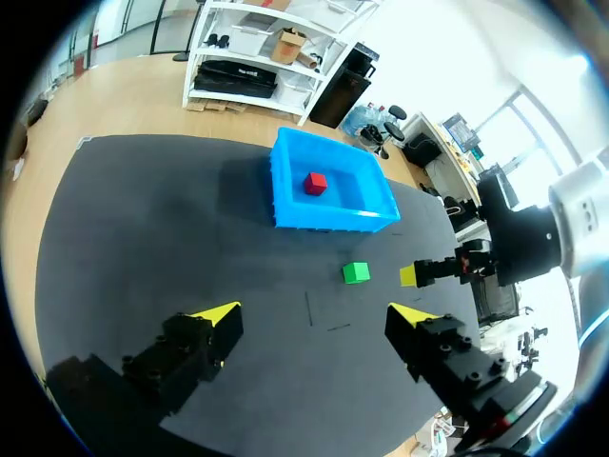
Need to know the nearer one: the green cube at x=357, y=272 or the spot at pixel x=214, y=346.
the spot at pixel x=214, y=346
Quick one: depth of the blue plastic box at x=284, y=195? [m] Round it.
0.26 m
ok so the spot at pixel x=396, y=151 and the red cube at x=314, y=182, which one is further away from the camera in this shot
the spot at pixel x=396, y=151
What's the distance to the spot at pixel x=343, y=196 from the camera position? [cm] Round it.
40 cm
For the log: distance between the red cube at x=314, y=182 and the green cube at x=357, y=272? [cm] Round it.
17 cm
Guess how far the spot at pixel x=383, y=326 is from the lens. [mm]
316 mm
